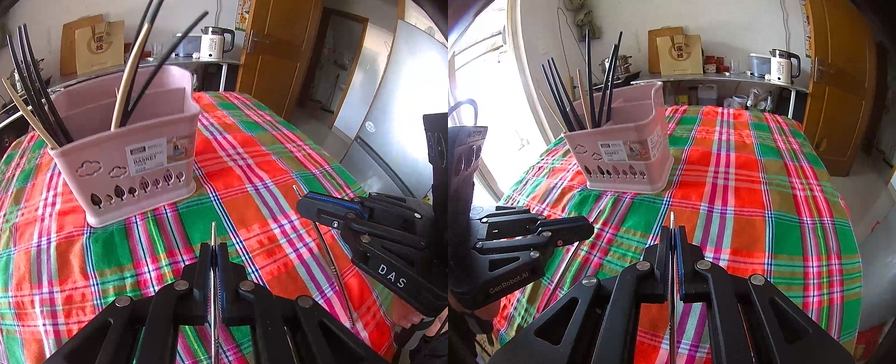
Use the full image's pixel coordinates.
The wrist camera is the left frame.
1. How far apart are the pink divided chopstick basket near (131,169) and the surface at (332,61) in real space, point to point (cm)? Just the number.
395.7
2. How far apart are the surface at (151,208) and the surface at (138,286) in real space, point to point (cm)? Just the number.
9.4
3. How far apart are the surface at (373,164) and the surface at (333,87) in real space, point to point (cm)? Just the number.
334.1
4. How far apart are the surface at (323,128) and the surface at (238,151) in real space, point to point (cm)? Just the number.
267.7
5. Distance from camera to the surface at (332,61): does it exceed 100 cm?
Yes
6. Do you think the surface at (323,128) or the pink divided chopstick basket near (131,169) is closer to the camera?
pink divided chopstick basket near (131,169)
